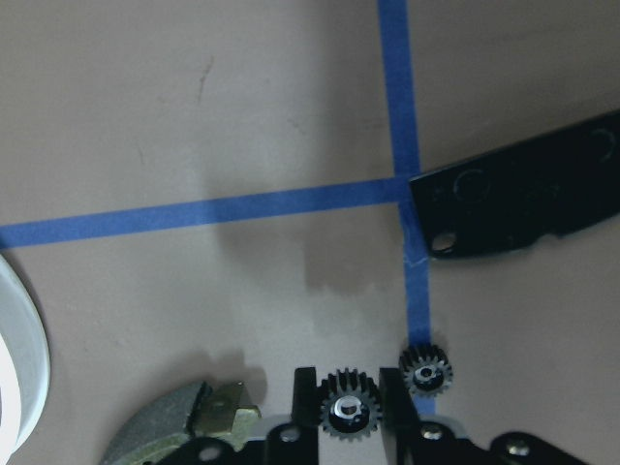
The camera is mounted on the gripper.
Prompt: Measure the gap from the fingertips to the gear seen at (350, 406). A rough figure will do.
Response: 0.02 meters

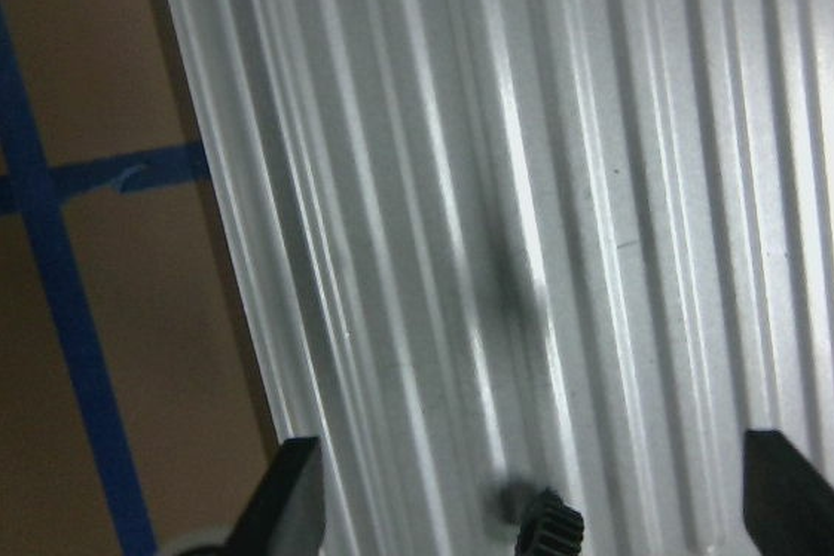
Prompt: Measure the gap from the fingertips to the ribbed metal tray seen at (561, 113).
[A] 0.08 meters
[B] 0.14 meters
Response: A

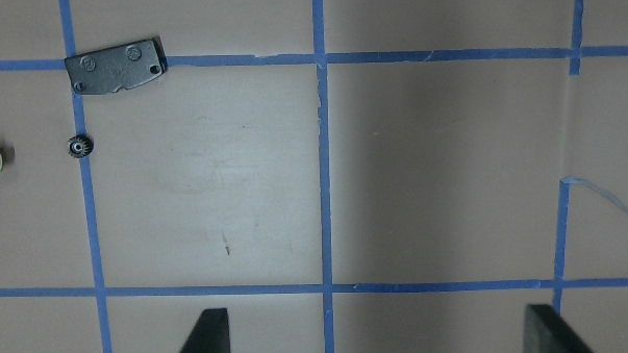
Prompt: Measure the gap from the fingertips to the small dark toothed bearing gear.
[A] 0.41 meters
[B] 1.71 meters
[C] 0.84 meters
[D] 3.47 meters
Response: A

